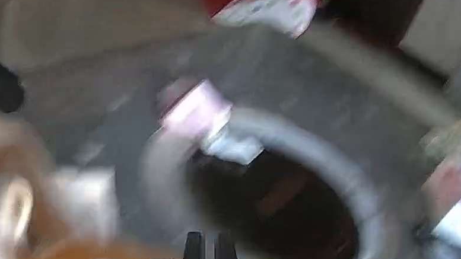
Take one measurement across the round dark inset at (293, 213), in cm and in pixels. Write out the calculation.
Physical size ≈ 22.4 cm
Edges: (188, 163), (358, 245)
Size in the image = √((358 - 188)² + (245 - 163)²) = 189 px
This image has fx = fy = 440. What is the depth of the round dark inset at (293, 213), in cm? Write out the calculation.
Distance from the camera = focal length × physical size / size in the image = 440 × 22.4 / 189 = 52.1 cm
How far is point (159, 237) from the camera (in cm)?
39.8
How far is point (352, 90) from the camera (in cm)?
88.6
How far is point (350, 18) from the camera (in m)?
4.275
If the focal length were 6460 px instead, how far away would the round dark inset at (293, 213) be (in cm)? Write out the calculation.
Distance from the camera = focal length × physical size / size in the image = 6460 × 22.4 / 189 = 765.6 cm
